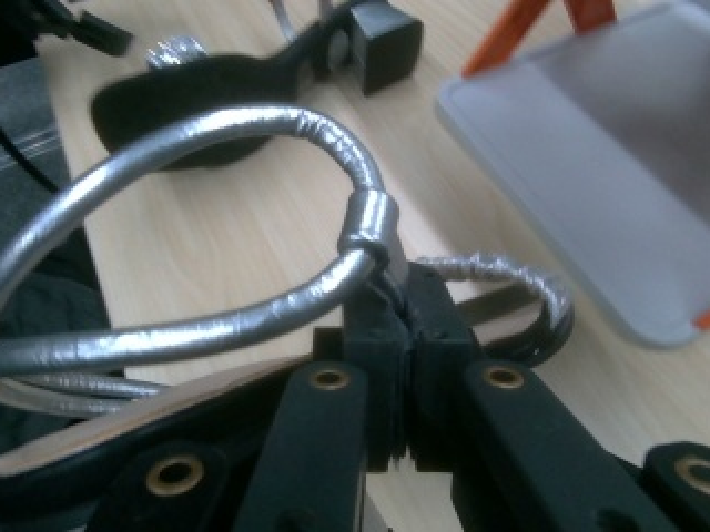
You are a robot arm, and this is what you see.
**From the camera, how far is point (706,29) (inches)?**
I'd say 15.5 inches.

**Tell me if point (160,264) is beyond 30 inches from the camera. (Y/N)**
N

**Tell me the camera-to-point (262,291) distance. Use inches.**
11.8 inches, roughly.

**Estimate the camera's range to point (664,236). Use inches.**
It's about 11.9 inches away.

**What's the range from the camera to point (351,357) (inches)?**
That's 3.1 inches.

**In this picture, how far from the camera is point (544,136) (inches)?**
Depth: 13.5 inches.

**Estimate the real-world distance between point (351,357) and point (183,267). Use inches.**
Around 10.1 inches, point to point.

